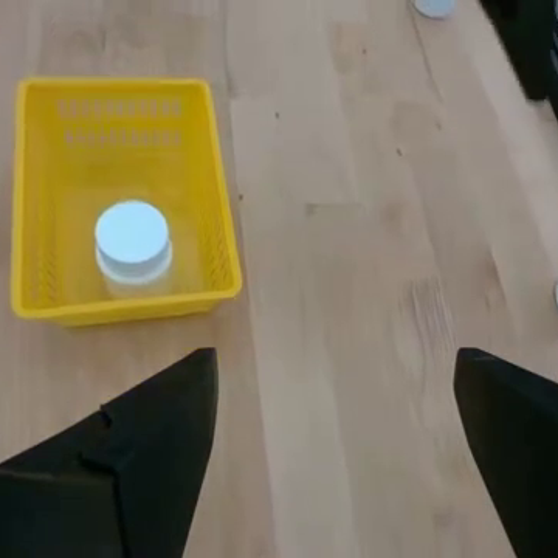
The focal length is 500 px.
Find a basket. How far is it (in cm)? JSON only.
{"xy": [117, 137], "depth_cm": 33.0}
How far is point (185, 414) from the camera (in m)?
0.083
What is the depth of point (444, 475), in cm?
30.5
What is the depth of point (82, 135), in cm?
32.4
